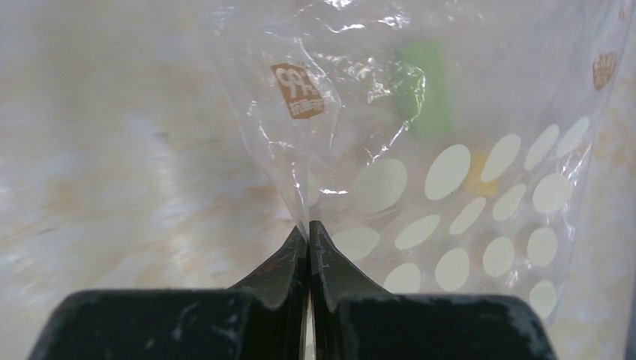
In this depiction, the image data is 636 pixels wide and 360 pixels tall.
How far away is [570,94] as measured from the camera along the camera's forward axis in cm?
24.3

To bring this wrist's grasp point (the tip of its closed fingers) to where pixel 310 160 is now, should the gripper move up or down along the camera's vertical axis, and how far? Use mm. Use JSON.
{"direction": "up", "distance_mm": 34}

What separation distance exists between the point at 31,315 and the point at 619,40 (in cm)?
42.9

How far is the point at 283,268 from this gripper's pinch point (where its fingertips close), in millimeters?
58

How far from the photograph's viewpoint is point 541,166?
250 mm

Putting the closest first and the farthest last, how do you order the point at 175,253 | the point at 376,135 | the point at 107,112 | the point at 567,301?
the point at 107,112
the point at 175,253
the point at 376,135
the point at 567,301

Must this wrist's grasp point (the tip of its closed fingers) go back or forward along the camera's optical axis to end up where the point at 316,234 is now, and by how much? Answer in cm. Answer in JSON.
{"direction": "back", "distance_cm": 2.5}

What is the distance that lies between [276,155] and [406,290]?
13.2 centimetres

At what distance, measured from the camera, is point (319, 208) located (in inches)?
7.95

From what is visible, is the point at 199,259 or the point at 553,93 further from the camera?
the point at 553,93

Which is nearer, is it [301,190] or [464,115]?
[301,190]

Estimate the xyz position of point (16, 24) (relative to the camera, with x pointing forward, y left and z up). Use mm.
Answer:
(150, 140, 73)

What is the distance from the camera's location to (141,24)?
0.531ft

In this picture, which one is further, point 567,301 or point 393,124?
point 567,301

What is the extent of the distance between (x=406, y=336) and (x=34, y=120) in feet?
0.66

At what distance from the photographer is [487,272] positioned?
0.25m

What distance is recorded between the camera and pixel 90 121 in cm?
16.3

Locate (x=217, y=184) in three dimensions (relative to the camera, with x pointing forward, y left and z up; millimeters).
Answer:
(185, 57, -2)

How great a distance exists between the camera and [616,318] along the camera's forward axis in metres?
0.29

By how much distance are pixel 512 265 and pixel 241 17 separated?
0.26 m

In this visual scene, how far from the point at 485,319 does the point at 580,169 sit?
304 millimetres

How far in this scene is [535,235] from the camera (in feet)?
0.85

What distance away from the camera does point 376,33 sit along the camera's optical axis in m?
0.20

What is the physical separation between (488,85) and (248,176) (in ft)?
0.57

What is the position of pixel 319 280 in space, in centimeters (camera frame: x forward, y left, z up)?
(8.3, 0.0, -2.5)

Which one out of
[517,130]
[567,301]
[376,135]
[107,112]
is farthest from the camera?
[567,301]

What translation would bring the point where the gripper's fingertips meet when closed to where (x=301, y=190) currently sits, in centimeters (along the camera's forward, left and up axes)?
(4.9, 0.7, 1.6)
